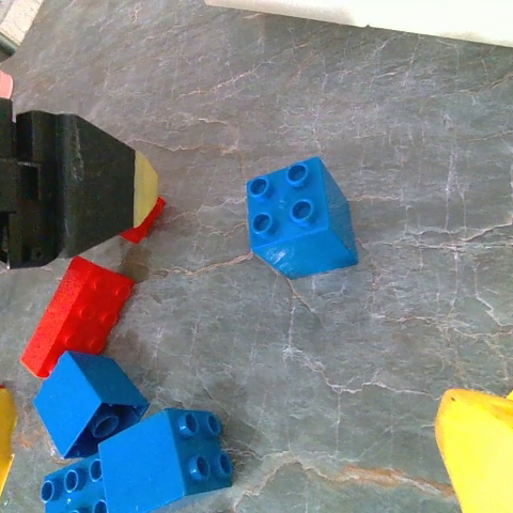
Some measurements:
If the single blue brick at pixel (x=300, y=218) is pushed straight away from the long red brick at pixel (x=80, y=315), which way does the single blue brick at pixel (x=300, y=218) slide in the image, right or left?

Right.

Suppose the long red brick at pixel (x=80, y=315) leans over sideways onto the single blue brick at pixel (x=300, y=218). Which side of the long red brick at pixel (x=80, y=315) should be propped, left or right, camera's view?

Right.

